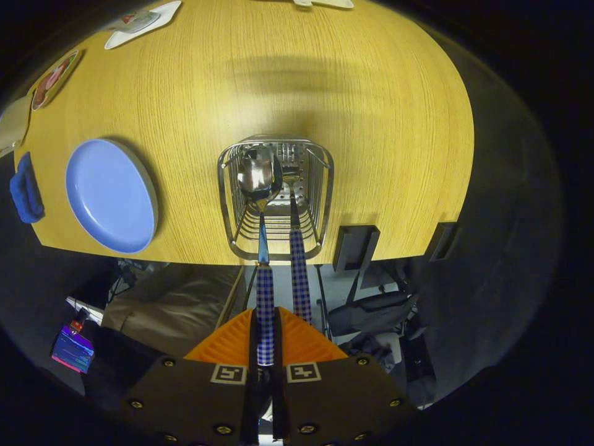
Quick one: the wooden bench at 299,80 or the point at 434,241, which is farther out from the camera? -> the point at 434,241
Quick one: the point at 157,332 or the point at 156,103, which is farther out from the camera? -> the point at 157,332
Quick one: the point at 374,267 or the point at 216,347, which is farther out from the camera? -> the point at 374,267
Quick one: the point at 317,205 or the point at 361,269, which is farther out from the camera? -> the point at 361,269
